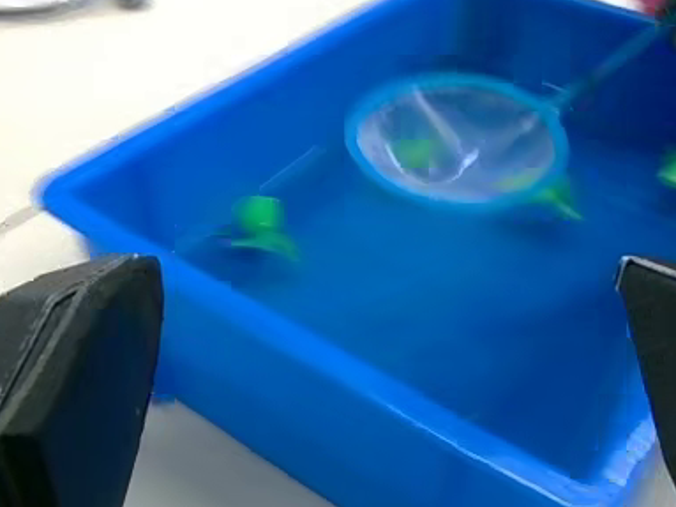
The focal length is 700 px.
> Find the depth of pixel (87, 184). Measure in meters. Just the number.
0.223
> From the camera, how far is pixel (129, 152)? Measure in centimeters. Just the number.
23.5
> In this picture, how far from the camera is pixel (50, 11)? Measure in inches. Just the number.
19.7
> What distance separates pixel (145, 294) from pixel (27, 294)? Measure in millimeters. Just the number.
18
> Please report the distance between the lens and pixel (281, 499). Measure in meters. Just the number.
0.216
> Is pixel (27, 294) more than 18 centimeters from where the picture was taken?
nope
